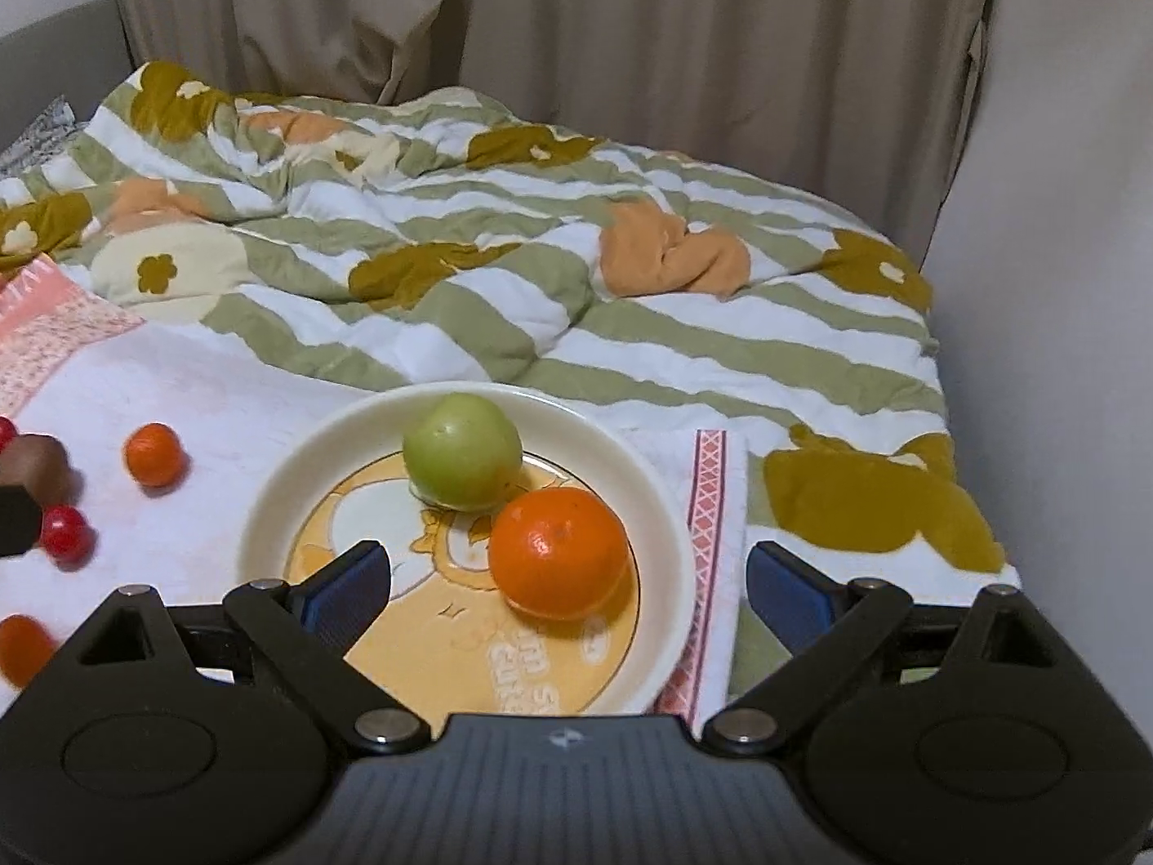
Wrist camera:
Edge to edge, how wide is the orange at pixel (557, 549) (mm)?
Just about 59 millimetres.
